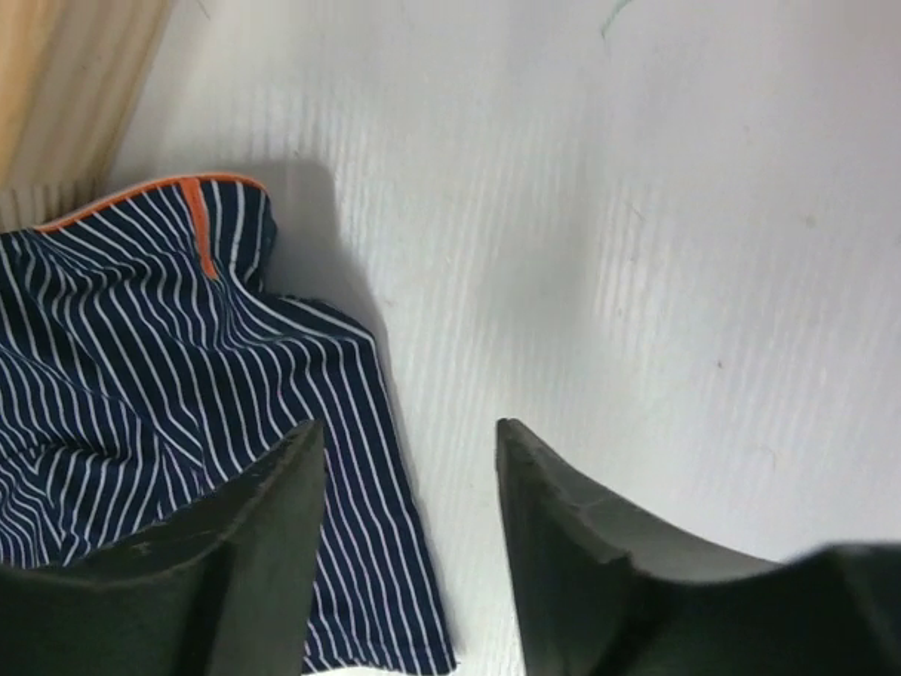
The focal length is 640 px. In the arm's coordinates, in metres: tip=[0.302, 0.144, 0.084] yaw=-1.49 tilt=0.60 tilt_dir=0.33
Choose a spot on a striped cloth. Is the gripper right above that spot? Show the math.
Striped cloth: at (49, 374)
Spot straight below the gripper: (447, 338)
Gap right in the picture: about -0.153 m
Gap up in the picture: about -0.019 m
Picture right, in the arm's axes = (cos(yaw), sin(yaw)) = (cos(-1.49), sin(-1.49)) = (0.081, -0.997)
Picture up, in the arm's axes = (-sin(yaw), cos(yaw)) = (0.997, 0.081)
Move = gap right * picture right + gap up * picture up = -0.153 * (0.081, -0.997) + (-0.019) * (0.997, 0.081) = (-0.031, 0.151) m
Target = tip + move = (0.302, 0.144) + (-0.031, 0.151) = (0.271, 0.295) m
Distance to move = sqrt((-0.031)^2 + 0.151^2) = 0.154 m
Lined up (within 0.02 m)? 0.154 >= 0.02, so no
